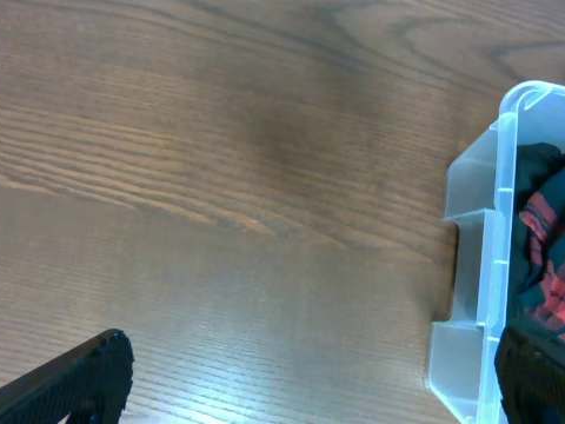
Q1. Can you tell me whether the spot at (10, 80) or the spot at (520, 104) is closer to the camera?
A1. The spot at (520, 104).

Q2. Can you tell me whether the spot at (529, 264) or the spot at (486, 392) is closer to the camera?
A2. The spot at (486, 392).

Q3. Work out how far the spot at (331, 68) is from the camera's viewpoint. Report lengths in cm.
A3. About 40.9 centimetres.

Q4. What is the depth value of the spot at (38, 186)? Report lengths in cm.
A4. About 37.7 centimetres.

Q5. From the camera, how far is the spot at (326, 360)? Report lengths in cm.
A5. About 35.8 centimetres.

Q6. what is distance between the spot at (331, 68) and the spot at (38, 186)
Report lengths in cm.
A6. About 31.5 centimetres.

